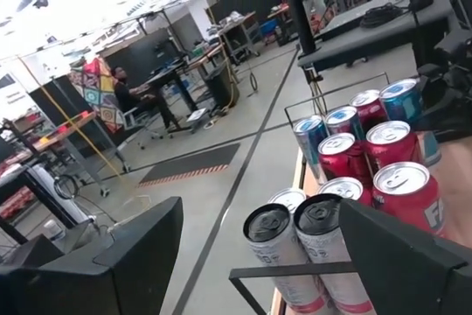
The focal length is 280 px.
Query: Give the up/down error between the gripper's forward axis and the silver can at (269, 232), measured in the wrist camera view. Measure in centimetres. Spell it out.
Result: down: eleven centimetres
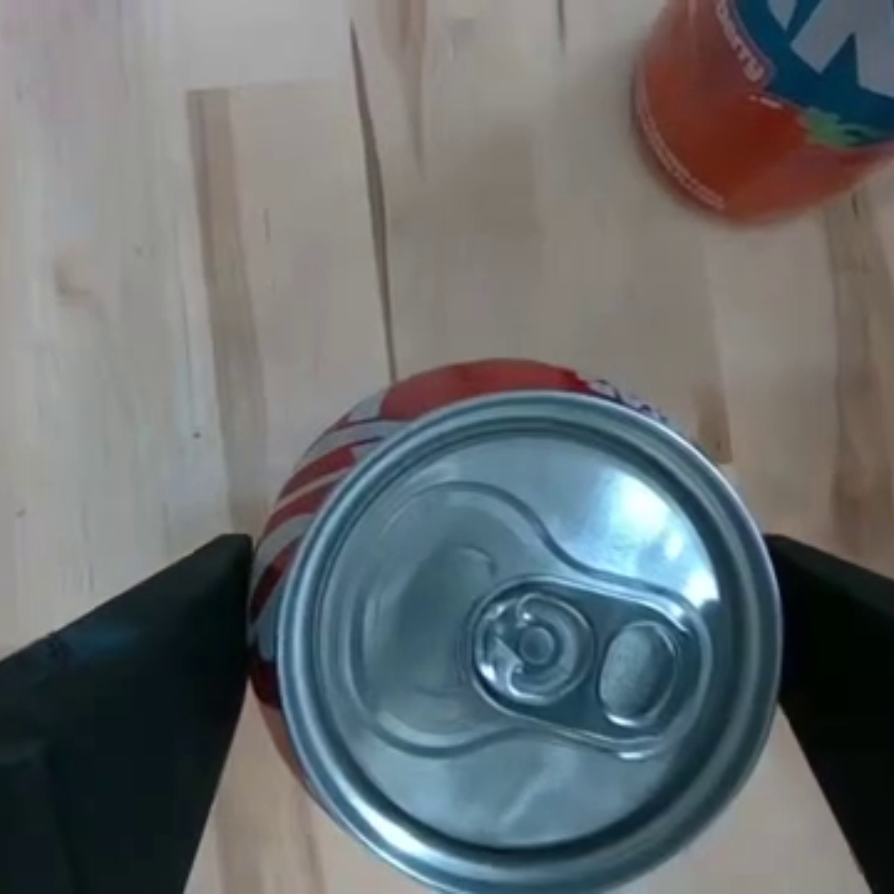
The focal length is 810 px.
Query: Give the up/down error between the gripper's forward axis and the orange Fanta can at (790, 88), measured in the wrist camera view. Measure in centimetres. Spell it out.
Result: up: six centimetres
